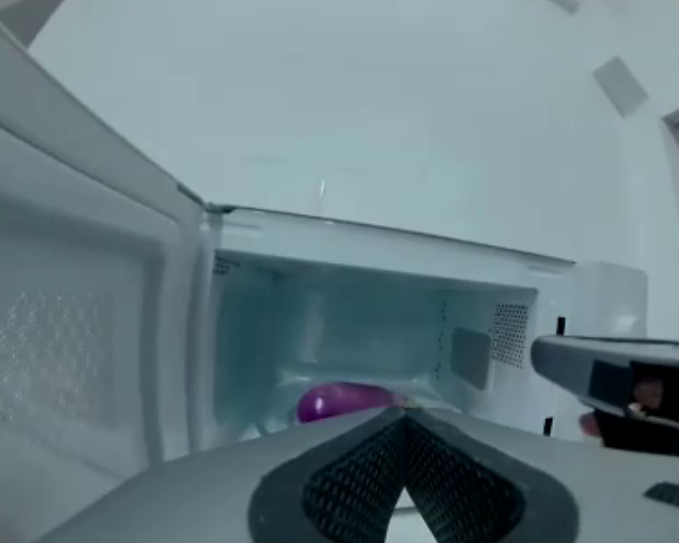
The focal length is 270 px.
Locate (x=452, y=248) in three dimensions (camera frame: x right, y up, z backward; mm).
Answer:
(87, 19, -199)

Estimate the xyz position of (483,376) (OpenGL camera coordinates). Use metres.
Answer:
(0.171, -0.131, -0.289)

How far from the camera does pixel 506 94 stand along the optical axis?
0.614 metres

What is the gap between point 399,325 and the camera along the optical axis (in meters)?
0.460

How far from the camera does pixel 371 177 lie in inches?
22.25

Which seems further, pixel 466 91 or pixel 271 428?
pixel 466 91

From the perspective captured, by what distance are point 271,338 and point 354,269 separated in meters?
0.269

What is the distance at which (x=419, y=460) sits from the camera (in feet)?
0.286

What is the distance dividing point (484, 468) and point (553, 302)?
0.693 feet

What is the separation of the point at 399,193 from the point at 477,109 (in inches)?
14.00

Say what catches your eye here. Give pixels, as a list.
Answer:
- eggplant [345,403]

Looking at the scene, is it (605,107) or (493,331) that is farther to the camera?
(605,107)

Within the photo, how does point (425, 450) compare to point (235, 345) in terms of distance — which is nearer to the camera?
point (425, 450)

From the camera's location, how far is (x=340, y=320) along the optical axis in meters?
0.454

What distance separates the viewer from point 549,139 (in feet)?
1.975

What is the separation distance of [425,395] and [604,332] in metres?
0.295

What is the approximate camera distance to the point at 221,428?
216 mm

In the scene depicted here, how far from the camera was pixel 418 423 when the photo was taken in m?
0.090
